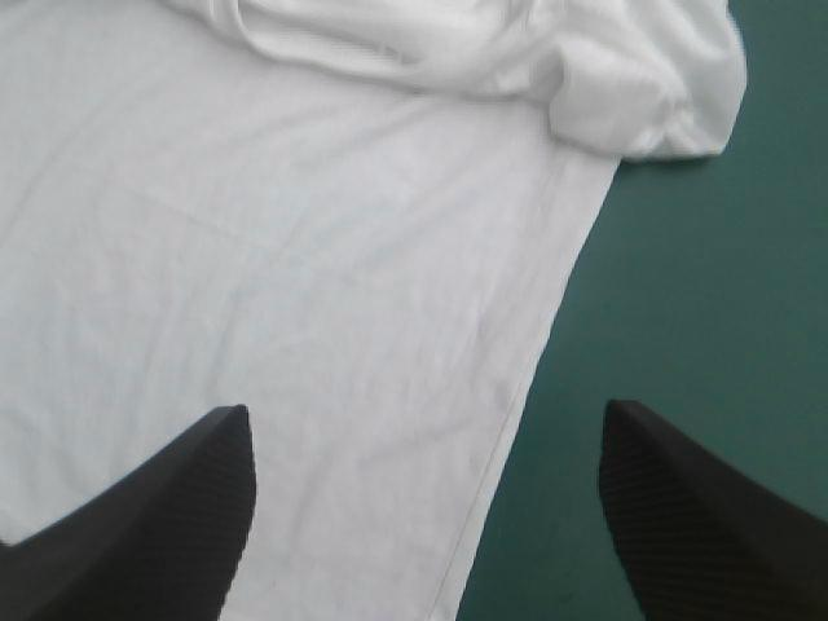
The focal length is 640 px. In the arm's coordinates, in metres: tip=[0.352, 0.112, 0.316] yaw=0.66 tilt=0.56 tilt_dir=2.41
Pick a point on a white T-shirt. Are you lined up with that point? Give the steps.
White T-shirt: pixel (334, 251)
Where the gripper would land: (460, 421)
Offset right in the picture ≈ -0.073 m
Offset up in the picture ≈ 0.095 m
Picture right, in the arm's axes = (cos(yaw), sin(yaw)) = (cos(0.66), sin(0.66)) = (0.790, 0.613)
Picture up, in the arm's axes = (-sin(yaw), cos(yaw)) = (-0.613, 0.790)
Move = offset right * picture right + offset up * picture up = -0.073 * (0.790, 0.613) + 0.095 * (-0.613, 0.790) = (-0.116, 0.030) m
New position = tip + move = (0.352, 0.112) + (-0.116, 0.030) = (0.236, 0.142) m
Length of the move = sqrt((-0.116)^2 + 0.030^2) = 0.120 m
Lined up (within 0.02 m)? 0.120 >= 0.02, so no
